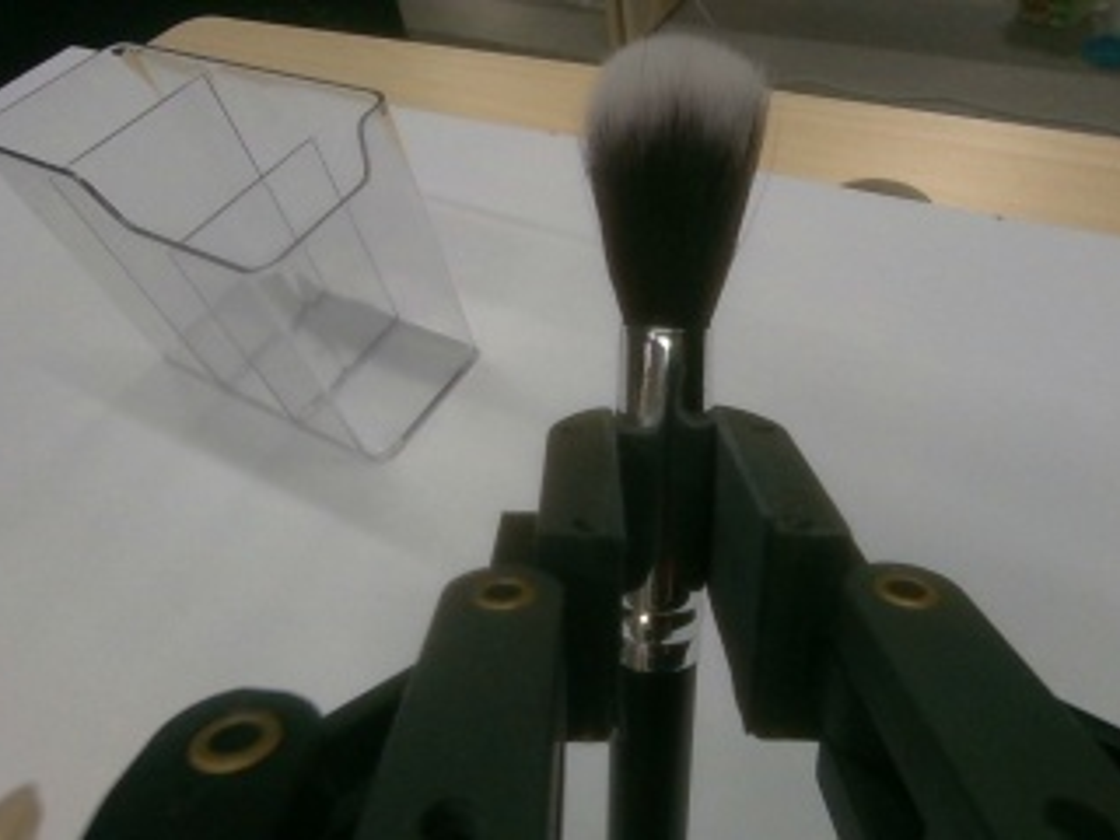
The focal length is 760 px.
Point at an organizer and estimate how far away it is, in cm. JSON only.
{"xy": [211, 173], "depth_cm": 25.7}
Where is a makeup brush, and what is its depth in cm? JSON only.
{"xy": [677, 117], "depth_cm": 7.1}
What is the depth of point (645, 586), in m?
0.08
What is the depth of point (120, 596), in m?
0.24
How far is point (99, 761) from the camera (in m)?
0.21
